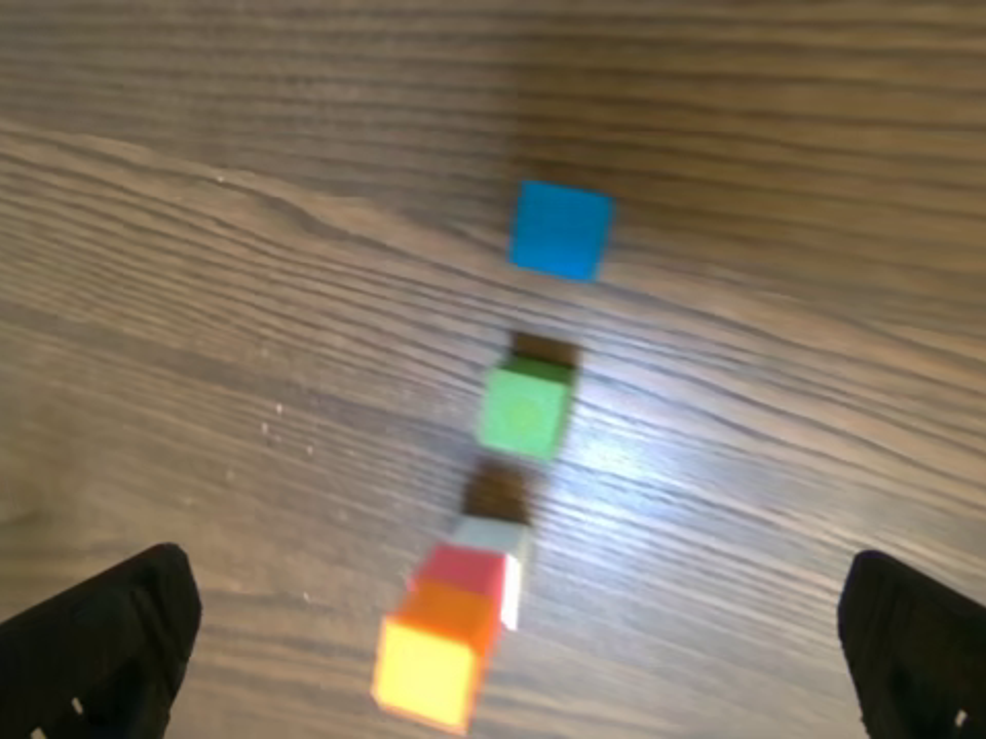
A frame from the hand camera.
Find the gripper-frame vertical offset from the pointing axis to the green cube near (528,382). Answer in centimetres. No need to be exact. 3 centimeters down
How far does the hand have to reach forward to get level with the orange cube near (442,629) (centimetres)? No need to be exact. about 6 centimeters
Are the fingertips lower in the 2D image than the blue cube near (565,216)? yes
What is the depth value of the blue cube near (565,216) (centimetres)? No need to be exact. about 21 centimeters
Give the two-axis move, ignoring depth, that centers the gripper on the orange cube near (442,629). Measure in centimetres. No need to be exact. 2 centimeters left and 8 centimeters down
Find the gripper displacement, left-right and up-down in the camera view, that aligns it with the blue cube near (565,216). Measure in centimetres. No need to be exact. 1 centimeter right and 2 centimeters up
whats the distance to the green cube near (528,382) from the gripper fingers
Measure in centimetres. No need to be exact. about 12 centimeters
